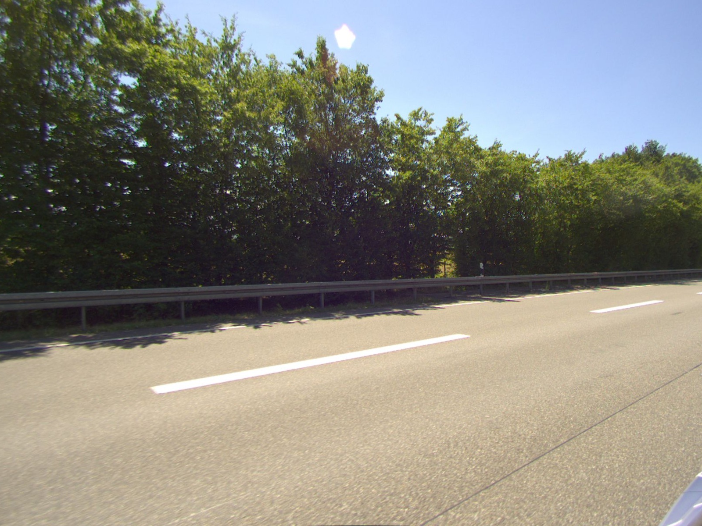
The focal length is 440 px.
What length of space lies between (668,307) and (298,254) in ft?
37.1

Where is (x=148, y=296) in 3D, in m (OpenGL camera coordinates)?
(-4.52, -0.72, -9.84)

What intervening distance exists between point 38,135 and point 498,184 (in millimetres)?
18357

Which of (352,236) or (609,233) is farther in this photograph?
(609,233)

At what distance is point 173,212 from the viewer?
12392 mm

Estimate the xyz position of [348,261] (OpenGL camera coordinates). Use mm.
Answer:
(-80, 49, -16147)

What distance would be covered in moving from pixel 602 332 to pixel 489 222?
14.2m

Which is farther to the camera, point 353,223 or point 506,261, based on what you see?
point 506,261

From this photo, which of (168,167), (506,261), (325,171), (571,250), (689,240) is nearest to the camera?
(168,167)

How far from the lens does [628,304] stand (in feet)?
45.9

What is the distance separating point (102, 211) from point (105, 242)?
0.98 m

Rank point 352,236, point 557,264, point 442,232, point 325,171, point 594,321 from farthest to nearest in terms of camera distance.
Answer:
1. point 557,264
2. point 442,232
3. point 325,171
4. point 352,236
5. point 594,321

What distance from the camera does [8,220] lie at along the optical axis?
10033mm

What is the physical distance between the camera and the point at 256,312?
11.5 metres

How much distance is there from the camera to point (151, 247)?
39.6ft

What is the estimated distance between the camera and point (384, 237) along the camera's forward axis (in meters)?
16.7

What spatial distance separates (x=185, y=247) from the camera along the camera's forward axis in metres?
13.0

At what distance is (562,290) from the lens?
19.3 metres

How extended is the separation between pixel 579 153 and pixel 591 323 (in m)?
23.9

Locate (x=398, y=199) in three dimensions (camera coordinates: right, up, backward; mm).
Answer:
(1979, 2533, -18054)

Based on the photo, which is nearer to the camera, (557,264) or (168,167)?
(168,167)

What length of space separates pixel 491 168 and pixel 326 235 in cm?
1009

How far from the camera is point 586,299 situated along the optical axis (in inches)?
599
